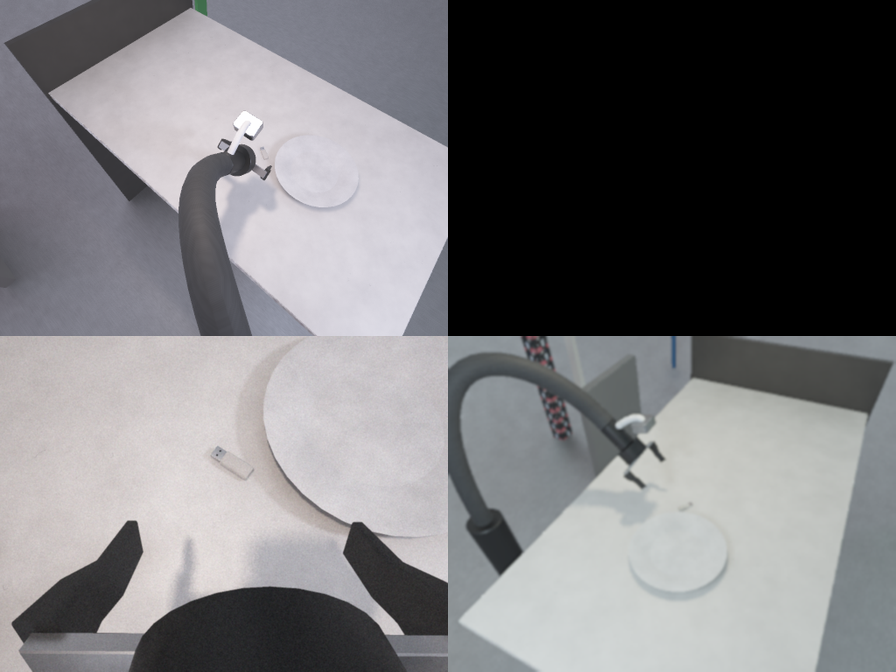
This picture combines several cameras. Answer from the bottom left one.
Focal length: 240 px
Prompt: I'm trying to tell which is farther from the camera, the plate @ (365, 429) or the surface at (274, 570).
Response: the plate @ (365, 429)

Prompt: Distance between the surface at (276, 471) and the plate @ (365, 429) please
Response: 99 mm

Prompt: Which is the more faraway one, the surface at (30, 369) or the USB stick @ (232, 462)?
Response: the surface at (30, 369)

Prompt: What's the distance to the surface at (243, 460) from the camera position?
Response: 236 mm

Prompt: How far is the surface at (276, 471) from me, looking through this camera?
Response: 233 mm

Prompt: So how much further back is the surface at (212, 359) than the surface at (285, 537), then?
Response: 56 mm

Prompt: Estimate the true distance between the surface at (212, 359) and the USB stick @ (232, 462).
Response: 133 mm

